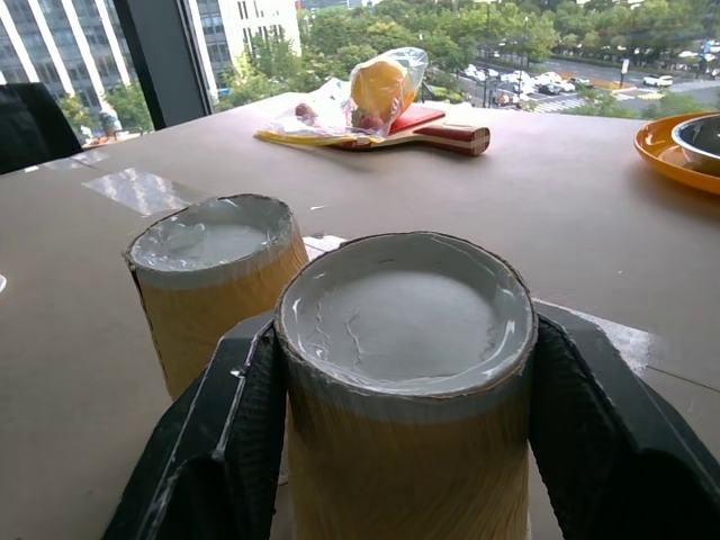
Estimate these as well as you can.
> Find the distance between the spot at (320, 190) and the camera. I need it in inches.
Roughly 15.7in
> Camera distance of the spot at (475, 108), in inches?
Roughly 22.9in
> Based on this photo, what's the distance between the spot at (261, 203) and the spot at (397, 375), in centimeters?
Roughly 8.8cm
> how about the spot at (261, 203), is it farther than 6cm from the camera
Yes
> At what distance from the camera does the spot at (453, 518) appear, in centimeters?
Roughly 8.0cm
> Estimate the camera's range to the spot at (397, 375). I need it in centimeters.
Roughly 7.8cm
